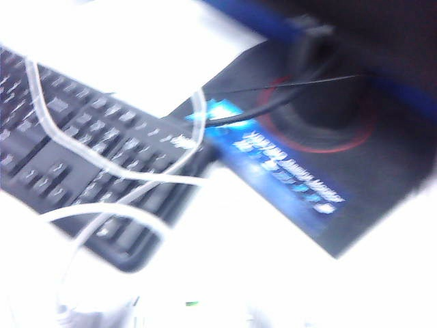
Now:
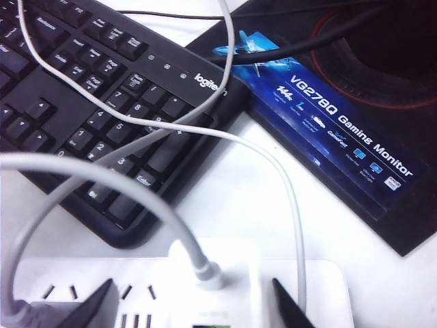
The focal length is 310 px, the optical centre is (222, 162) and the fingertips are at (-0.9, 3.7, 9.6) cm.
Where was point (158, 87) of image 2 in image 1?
[150, 148]
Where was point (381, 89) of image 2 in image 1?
[317, 139]
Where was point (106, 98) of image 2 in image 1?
[112, 157]
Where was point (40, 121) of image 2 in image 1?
[60, 178]
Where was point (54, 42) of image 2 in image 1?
[67, 116]
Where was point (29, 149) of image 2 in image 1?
[52, 200]
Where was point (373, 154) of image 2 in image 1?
[313, 187]
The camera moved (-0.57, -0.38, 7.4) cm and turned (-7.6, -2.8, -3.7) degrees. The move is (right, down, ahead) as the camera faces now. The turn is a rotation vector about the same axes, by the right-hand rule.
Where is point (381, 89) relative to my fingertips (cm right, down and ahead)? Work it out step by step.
In image 1: (317, 139)
Lens distortion: small
With the camera's turn undone = (317, 139) rotated by (7.6, 2.8, 3.7) degrees = (338, 103)
Disparity in x = 338 - 381 = -43 px
Pixels from centre = 338 - 222 = 116 px
Depth = (focal length * move right - pixels from centre * move ahead) / disparity = (310 * (-0.57) - 116 * 7.4) / (-43) = (-176.7 - 858.4) / (-43) = -1035.1 / (-43) = 24.1 cm
Right of the camera = (x - centre x) * depth / focal length = (381 - 222) * 24.1 / 310 = 12.4 cm
Down from the camera = (y - centre y) * depth / focal length = (89 - 162) * 24.1 / 310 = -5.7 cm
From the fingertips = (right, down, depth) - fingertips = (12.4, -5.7, 24.1) - (-0.9, 3.7, 9.6) = (13.3, -9.4, 14.5) cm
Would closing now pinch that exact spot? no
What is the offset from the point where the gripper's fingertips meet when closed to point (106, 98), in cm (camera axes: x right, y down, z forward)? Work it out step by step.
In image 1: (112, 157)
Lens distortion: small
With the camera's turn undone = (112, 157) rotated by (7.6, 2.8, 3.7) degrees = (129, 109)
Disparity in x = 129 - 106 = 23 px
Pixels from centre = 129 - 222 = -93 px
Depth = (focal length * move right - pixels from centre * move ahead) / disparity = (310 * (-0.57) - (-93) * 7.4) / 23 = (-176.7 - (-688.2)) / 23 = 511.5 / 23 = 22.2 cm
Right of the camera = (x - centre x) * depth / focal length = (106 - 222) * 22.2 / 310 = -8.3 cm
Down from the camera = (y - centre y) * depth / focal length = (98 - 162) * 22.2 / 310 = -4.6 cm
From the fingertips = (right, down, depth) - fingertips = (-8.3, -4.6, 22.2) - (-0.9, 3.7, 9.6) = (-7.4, -8.3, 12.6) cm
Would closing now pinch that exact spot? no
